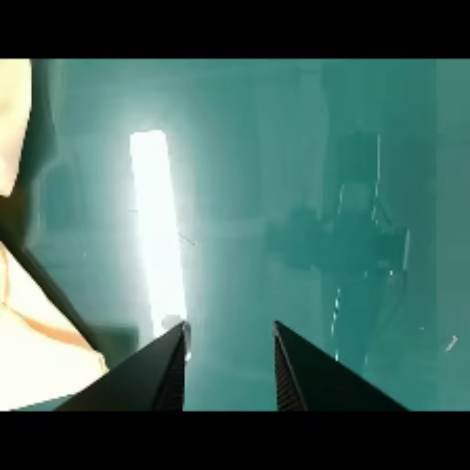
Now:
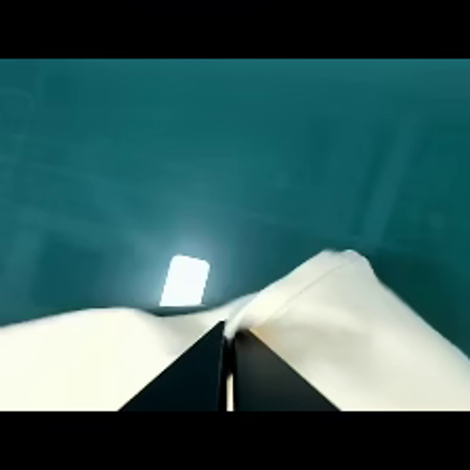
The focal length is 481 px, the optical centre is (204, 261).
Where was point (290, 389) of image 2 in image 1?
on the gripper
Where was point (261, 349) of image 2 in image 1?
on the gripper
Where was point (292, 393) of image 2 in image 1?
on the gripper
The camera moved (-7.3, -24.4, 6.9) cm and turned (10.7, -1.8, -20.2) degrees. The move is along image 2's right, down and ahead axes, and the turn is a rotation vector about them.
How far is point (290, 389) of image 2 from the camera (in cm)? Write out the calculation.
In image 1: it moves with the camera, so can't triangulate
Depth ≈ 11.5 cm
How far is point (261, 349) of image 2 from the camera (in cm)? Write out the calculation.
In image 1: it moves with the camera, so can't triangulate
Depth ≈ 14.2 cm
